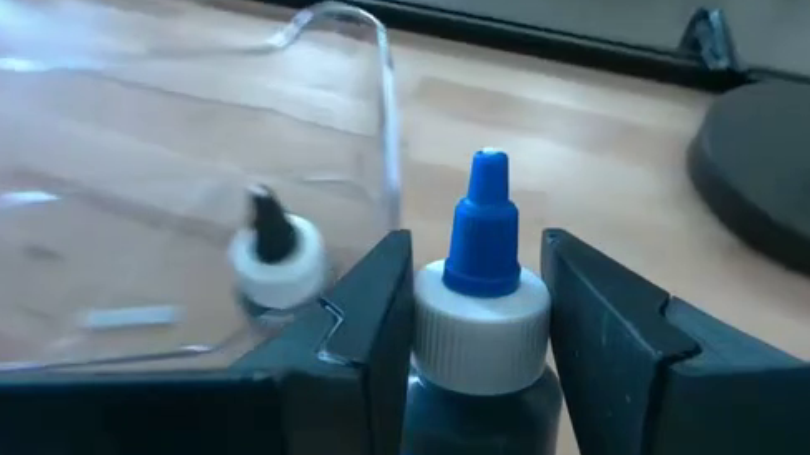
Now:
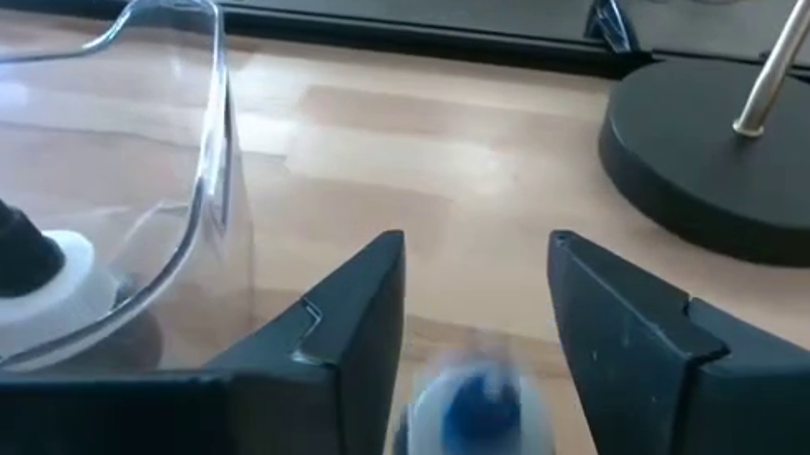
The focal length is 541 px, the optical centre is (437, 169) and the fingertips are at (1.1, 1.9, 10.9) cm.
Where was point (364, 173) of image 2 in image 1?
[469, 163]
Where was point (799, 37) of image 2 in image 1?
out of view
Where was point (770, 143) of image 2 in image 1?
out of view
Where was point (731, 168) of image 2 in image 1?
out of view
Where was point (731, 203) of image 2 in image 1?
[808, 228]
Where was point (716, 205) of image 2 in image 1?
[795, 229]
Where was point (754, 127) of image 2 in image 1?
out of view
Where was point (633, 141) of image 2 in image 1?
[722, 160]
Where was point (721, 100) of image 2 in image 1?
out of view
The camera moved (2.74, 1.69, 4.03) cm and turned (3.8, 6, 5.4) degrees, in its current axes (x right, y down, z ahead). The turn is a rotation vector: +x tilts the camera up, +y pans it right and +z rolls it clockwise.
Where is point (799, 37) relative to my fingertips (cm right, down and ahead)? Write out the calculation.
In image 1: out of view, so can't triangulate
Estimated depth ≈ 26.4 cm
Right of the camera ≈ 17.9 cm
Down from the camera ≈ -6.5 cm
From the fingertips = (right, down, depth) - fingertips = (17.9, -6.5, 26.4) - (1.1, 1.9, 10.9) = (16.8, -8.4, 15.5) cm
Between the fingers? no
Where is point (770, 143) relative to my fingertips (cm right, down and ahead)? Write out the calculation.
In image 1: out of view, so can't triangulate
Estimated depth ≈ 28.5 cm
Right of the camera ≈ 17.8 cm
Down from the camera ≈ -1.4 cm
From the fingertips = (right, down, depth) - fingertips = (17.8, -1.4, 28.5) - (1.1, 1.9, 10.9) = (16.7, -3.3, 17.6) cm
Between the fingers? no
